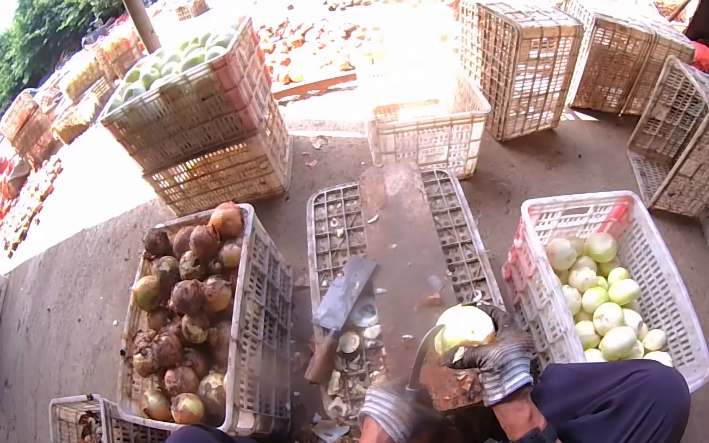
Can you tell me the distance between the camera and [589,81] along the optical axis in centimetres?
109.1

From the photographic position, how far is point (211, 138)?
0.967m

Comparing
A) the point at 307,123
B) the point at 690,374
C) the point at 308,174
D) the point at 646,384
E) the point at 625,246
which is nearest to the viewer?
the point at 646,384

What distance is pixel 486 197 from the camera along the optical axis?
104.1 cm

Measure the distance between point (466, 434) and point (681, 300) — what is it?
58.9cm

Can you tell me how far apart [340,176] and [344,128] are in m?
0.276

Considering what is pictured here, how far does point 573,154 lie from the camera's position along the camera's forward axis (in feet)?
3.539

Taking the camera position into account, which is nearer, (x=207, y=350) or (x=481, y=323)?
(x=481, y=323)

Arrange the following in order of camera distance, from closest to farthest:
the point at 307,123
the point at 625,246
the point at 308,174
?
the point at 625,246 < the point at 308,174 < the point at 307,123

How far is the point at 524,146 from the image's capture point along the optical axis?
1.157m

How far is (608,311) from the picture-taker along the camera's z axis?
56.0 centimetres

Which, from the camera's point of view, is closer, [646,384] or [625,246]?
[646,384]

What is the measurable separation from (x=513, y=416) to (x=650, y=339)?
548 millimetres

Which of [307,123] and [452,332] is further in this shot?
[307,123]

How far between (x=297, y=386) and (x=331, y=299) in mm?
350

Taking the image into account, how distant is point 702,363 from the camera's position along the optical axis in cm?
37.0

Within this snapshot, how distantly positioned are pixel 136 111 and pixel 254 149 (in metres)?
0.416

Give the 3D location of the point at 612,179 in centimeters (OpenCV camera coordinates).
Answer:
(98.5, -20.0, 101.3)

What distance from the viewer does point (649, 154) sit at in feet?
3.287

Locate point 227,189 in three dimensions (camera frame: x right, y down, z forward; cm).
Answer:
(-46.2, -12.4, 115.3)

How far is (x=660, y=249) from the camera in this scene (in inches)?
21.19

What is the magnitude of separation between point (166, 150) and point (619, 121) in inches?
75.28

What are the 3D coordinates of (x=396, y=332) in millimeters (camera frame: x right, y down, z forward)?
(68, 186, 536)
